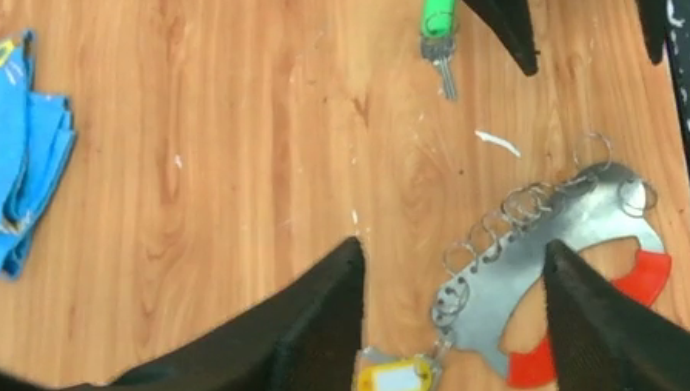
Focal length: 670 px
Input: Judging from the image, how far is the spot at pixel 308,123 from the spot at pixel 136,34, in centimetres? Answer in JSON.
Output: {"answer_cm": 18.6}
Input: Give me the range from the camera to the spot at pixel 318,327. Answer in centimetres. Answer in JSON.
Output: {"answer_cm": 11.0}
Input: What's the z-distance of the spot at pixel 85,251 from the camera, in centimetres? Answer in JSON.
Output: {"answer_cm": 54.0}
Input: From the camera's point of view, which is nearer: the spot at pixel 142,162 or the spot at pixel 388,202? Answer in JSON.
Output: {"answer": "spot at pixel 388,202"}
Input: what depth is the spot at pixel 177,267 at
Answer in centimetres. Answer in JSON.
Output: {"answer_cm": 50.1}
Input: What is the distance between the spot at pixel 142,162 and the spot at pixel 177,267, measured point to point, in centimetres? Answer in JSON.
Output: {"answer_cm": 9.0}
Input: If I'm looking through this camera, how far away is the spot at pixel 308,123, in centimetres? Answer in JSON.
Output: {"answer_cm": 47.7}
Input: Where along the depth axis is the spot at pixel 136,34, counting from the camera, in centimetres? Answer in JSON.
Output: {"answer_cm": 56.5}
